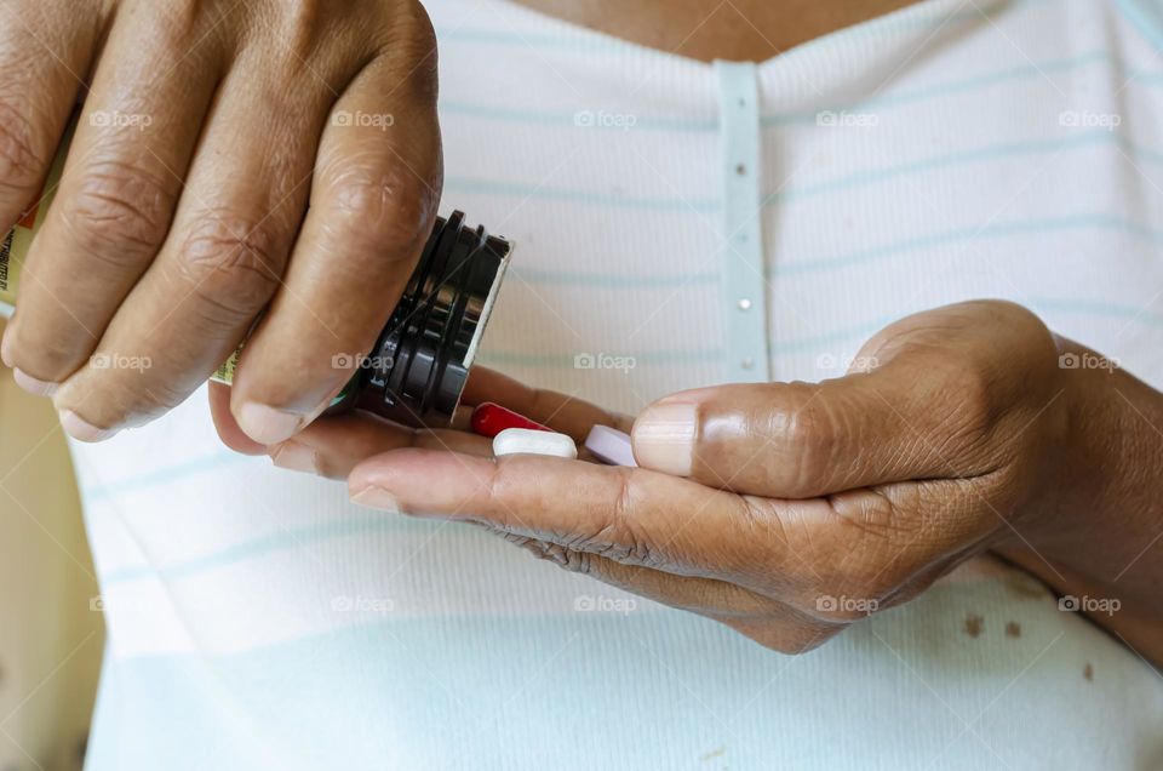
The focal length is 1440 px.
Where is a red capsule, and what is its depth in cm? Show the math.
Location: (499, 420)
Opposite edges: (473, 417), (551, 429)
Apparent size = sqrt((551 - 473)**2 + (429 - 417)**2) = 79 px
Real size ~ 1.7 cm
Depth = focal length * real size / apparent size = 1440 * 1.7 / 79 = 31.0 cm
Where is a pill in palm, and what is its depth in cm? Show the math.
Location: (533, 444)
Opposite edges: (493, 440), (577, 446)
Apparent size = sqrt((577 - 493)**2 + (446 - 440)**2) = 84 px
Real size ~ 1.6 cm
Depth = focal length * real size / apparent size = 1440 * 1.6 / 84 = 27.4 cm
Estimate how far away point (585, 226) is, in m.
0.351
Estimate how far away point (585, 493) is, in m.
0.264
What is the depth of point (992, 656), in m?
0.325
